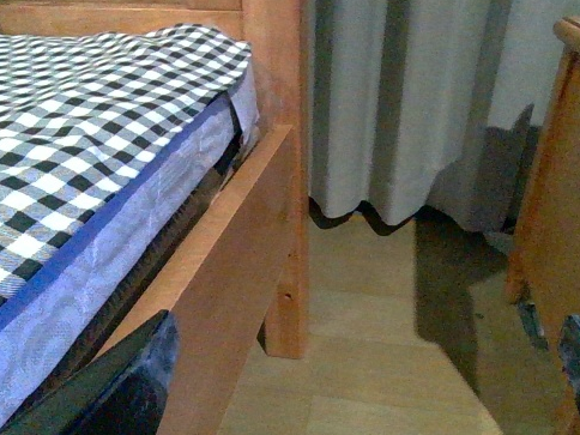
Query: Find the checked mattress. Give the pixel, then the depth in inches.
Result: <47, 140>, 10.4 inches
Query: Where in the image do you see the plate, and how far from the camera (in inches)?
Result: Can't see any plate.
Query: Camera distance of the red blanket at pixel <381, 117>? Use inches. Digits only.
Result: Not in this picture.
